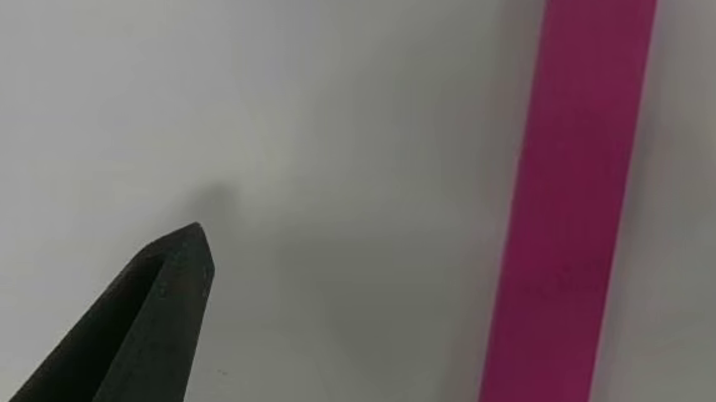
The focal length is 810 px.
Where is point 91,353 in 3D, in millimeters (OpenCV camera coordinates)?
(-30, 18, 96)

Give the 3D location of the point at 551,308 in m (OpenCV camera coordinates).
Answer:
(0.033, 0.018, 0.132)

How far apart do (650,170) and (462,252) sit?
36 mm

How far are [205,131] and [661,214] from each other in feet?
0.27

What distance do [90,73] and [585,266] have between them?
9.2cm

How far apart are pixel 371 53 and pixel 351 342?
5.1 centimetres

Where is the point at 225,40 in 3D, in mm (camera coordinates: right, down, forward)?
(-22, -28, 148)

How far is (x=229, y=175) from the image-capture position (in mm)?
146

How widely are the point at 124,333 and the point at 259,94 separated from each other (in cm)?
5.9

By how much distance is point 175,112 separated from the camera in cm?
14.8

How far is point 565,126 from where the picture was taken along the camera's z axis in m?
0.13

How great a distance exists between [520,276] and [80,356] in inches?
2.76

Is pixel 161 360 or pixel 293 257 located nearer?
pixel 161 360

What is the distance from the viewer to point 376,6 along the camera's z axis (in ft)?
0.47

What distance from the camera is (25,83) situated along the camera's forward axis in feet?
0.50

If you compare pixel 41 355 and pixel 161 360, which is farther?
pixel 41 355

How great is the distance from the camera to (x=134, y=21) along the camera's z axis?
150mm

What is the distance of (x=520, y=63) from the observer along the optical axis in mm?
141

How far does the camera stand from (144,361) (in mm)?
96

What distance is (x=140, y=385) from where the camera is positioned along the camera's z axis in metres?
0.10
